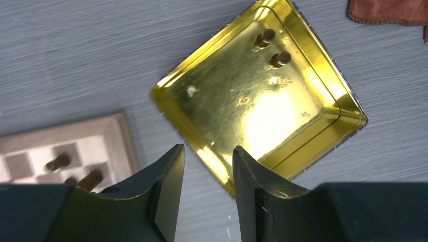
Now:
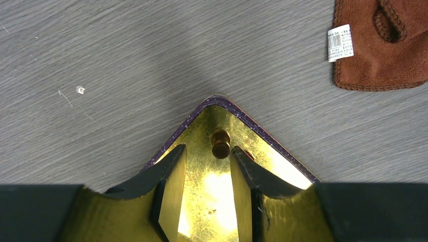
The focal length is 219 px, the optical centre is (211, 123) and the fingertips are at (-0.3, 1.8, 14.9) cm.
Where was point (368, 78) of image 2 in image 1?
[371, 14]
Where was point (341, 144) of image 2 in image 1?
[345, 64]
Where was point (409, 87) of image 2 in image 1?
[397, 24]
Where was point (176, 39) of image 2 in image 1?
out of view
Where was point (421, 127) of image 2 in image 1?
[400, 60]
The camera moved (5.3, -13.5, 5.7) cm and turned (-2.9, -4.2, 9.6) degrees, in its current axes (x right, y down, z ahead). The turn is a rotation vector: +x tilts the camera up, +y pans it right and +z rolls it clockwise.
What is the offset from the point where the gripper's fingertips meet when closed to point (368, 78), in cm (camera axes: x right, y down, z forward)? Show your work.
Match in image 1: (371, 14)
Lens distortion: small
Corrected for the turn = (371, 14) rotated by (2.9, 4.2, -9.6) degrees = (379, -36)
Disparity in y = -36 − 78 = -114 px
Pixels from centre = -36 − 123 = -159 px
Depth = (focal length × move down − pixels from centre × move ahead) ÷ disparity = (219 × (-13.5) − (-159) × 5.7) ÷ (-114) = (-2956.5 − (-906.3)) ÷ (-114) = -2050.2 ÷ (-114) = 18.0 cm
Right of the camera ≈ 13.1 cm
Down from the camera ≈ -3.7 cm
From the fingertips = (right, down, depth) − fingertips = (13.1, -3.7, 18.0) − (-0.3, 1.8, 14.9) = (13.4, -5.5, 3.1) cm
Would the fingertips close on that exact spot? no
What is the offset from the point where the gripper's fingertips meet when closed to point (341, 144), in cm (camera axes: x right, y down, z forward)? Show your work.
Match in image 1: (345, 64)
Lens distortion: small
Corrected for the turn = (345, 64) rotated by (2.9, 4.2, -9.6) degrees = (357, 24)
Disparity in y = 24 − 144 = -120 px
Pixels from centre = 24 − 123 = -99 px
Depth = (focal length × move down − pixels from centre × move ahead) ÷ disparity = (219 × (-13.5) − (-99) × 5.7) ÷ (-120) = (-2956.5 − (-564.3)) ÷ (-120) = -2392.2 ÷ (-120) = 19.9 cm
Right of the camera = (x − centre x) × depth ÷ focal length = (341 − 211) × 19.9 ÷ 219 = 11.8 cm
Down from the camera = (y − centre y) × depth ÷ focal length = (144 − 123) × 19.9 ÷ 219 = 1.9 cm
From the fingertips = (right, down, depth) − fingertips = (11.8, 1.9, 19.9) − (-0.3, 1.8, 14.9) = (12.1, 0.1, 5.0) cm
Would the fingertips close on that exact spot? no
